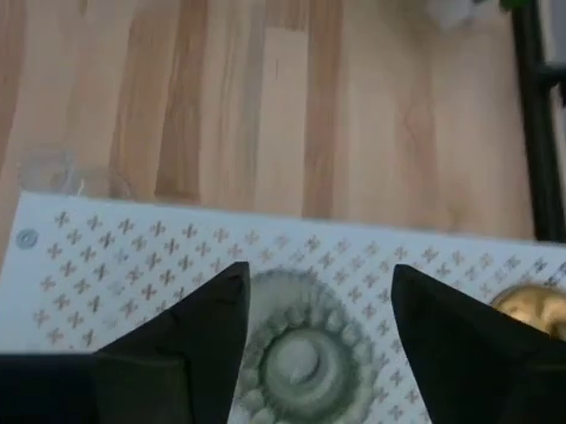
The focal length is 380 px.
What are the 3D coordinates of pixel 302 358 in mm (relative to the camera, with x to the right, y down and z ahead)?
(9, 71, 185)

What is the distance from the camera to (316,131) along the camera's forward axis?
37.4 centimetres

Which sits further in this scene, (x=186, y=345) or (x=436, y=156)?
(x=436, y=156)

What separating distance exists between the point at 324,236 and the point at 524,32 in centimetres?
37.6

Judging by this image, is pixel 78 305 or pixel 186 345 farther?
pixel 78 305

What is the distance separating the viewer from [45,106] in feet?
1.155

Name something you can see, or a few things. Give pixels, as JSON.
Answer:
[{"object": "greenish ribbed glass cup", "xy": [297, 360]}]

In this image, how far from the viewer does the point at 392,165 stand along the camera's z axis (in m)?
0.373

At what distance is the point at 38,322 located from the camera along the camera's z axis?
0.599 ft

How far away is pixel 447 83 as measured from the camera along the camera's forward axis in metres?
0.398

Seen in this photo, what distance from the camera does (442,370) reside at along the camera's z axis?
7.7cm

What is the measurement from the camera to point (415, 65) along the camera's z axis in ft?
1.309

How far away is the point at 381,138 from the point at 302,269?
223 mm

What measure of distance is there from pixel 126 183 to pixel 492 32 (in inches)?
16.51

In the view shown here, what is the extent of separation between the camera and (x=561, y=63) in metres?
0.379

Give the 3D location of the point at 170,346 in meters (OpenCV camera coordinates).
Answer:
(-0.018, 0.021, 0.060)

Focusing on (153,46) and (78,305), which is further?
(153,46)

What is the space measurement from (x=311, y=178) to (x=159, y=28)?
0.214 meters
